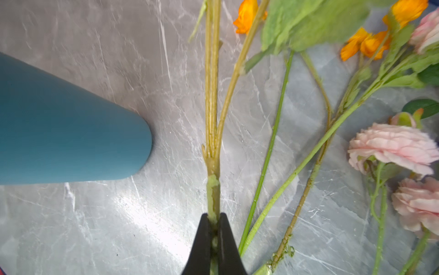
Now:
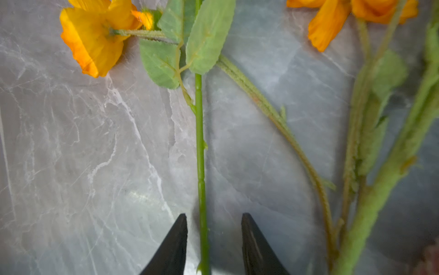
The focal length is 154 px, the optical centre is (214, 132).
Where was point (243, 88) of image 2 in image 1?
[307, 65]
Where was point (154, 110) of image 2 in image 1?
[261, 61]
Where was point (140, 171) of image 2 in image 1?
[249, 86]
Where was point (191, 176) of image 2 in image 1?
[274, 94]
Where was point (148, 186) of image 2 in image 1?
[252, 93]
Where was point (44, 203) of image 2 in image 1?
[191, 88]
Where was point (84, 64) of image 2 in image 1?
[246, 28]
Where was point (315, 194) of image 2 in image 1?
[325, 114]
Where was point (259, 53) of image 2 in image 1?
[317, 53]
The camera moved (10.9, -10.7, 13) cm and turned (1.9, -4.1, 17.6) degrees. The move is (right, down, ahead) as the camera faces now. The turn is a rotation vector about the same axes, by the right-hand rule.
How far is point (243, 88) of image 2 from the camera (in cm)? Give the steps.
Match in image 1: (307, 65)
Lens distortion: small
With the camera's turn undone = (307, 65) rotated by (-1.9, 4.1, -17.6) degrees = (296, 41)
Disparity in x = 296 - 243 = 53 px
Pixels from centre = 296 - 214 = 82 px
Depth = (focal length * move right - pixels from centre * move ahead) / disparity = (154 * 10.9 - 82 * 13) / 53 = (1678.6 - 1066) / 53 = 612.6 / 53 = 11.6 cm
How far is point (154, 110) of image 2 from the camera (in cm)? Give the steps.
Match in image 1: (261, 61)
Lens distortion: small
With the camera's turn undone = (261, 61) rotated by (-1.9, 4.1, -17.6) degrees = (249, 53)
Disparity in x = 249 - 154 = 95 px
Pixels from centre = 249 - 214 = 35 px
Depth = (focal length * move right - pixels from centre * move ahead) / disparity = (154 * 10.9 - 35 * 13) / 95 = (1678.6 - 455) / 95 = 1223.6 / 95 = 12.9 cm
